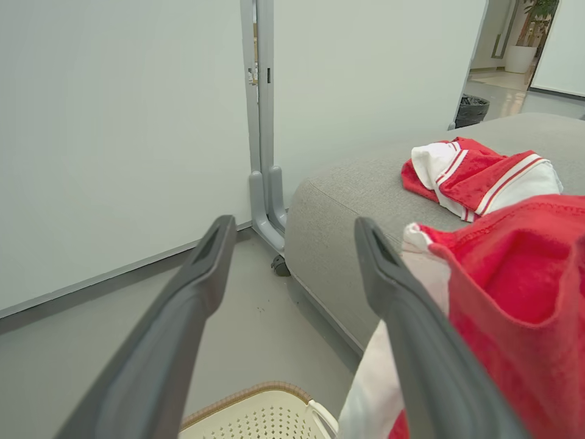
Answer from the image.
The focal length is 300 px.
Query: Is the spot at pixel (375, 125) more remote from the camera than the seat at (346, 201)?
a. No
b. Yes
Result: b
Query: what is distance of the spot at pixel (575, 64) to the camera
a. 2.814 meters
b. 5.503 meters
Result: a
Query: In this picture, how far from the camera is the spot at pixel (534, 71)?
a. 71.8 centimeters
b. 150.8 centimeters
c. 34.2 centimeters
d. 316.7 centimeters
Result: d
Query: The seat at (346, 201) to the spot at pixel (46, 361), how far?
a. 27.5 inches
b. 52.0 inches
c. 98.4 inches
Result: a
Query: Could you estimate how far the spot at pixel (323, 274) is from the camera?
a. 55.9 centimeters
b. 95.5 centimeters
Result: a
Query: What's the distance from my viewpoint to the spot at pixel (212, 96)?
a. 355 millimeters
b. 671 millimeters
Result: b
